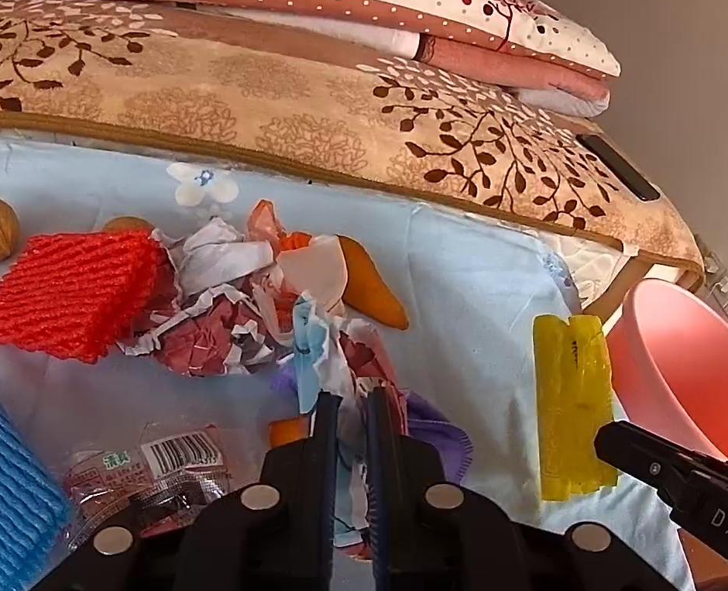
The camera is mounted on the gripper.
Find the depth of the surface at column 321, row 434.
101 millimeters
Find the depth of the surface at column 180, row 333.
191 millimeters
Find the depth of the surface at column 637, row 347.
302 millimeters
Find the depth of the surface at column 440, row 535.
76 millimeters
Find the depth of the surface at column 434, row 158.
462 millimeters
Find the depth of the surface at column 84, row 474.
134 millimeters
